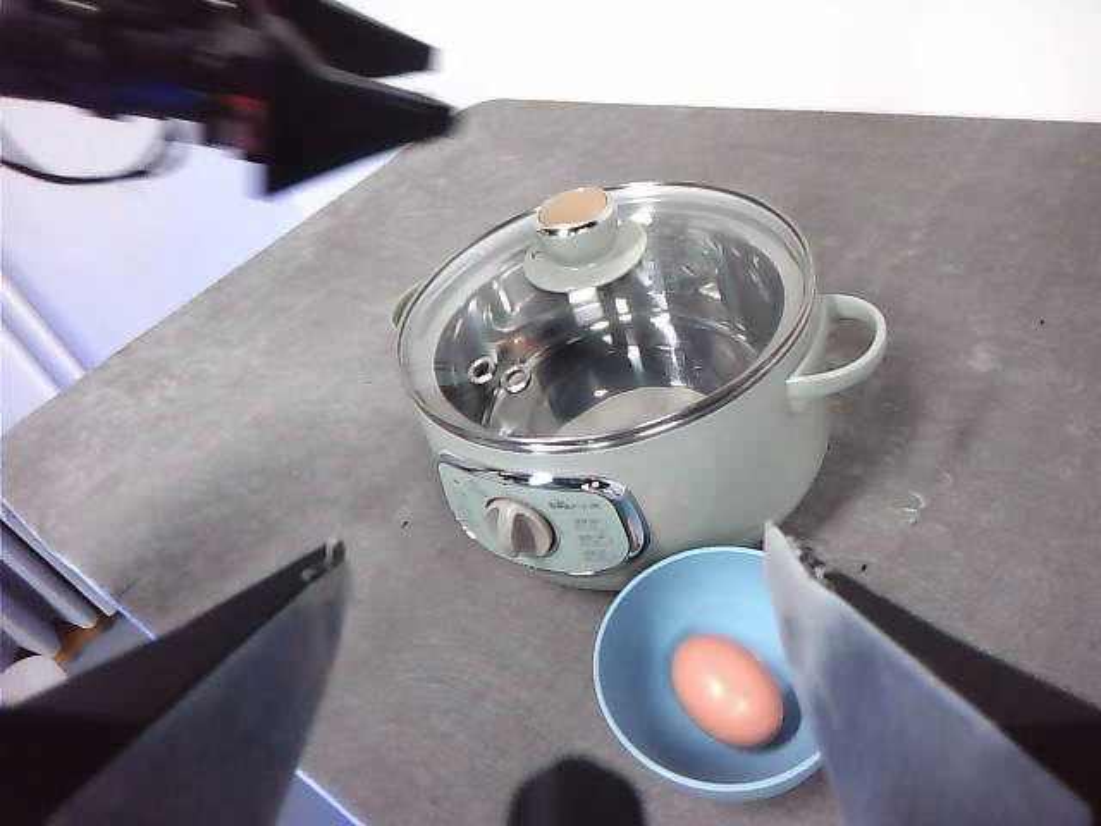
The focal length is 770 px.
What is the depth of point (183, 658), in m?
0.088
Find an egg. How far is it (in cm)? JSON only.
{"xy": [726, 689], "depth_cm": 35.7}
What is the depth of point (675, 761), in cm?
35.5
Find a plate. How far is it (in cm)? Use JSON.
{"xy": [620, 637], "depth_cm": 38.4}
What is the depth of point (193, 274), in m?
1.491
